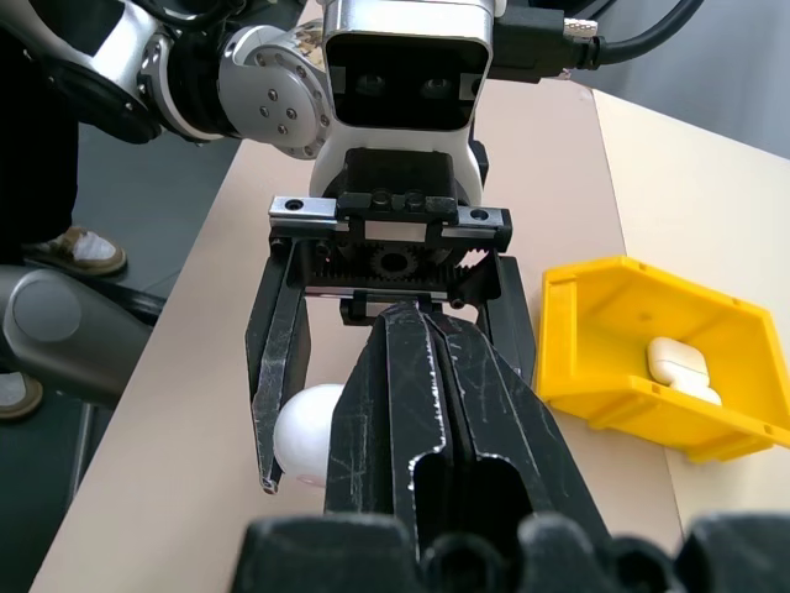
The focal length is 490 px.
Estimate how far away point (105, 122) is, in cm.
28.4
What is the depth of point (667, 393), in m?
0.290
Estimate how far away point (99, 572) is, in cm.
23.9
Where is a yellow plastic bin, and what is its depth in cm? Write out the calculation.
Location: (607, 305)
Opposite edges: (642, 437), (692, 283)
Size in pixels = √((692 − 642)² + (437 − 283)²) = 162 px
Actual size ≈ 11.7 cm
Distance from the camera = focal length × actual size / size in pixels = 490 × 11.7 / 162 = 35.4 cm
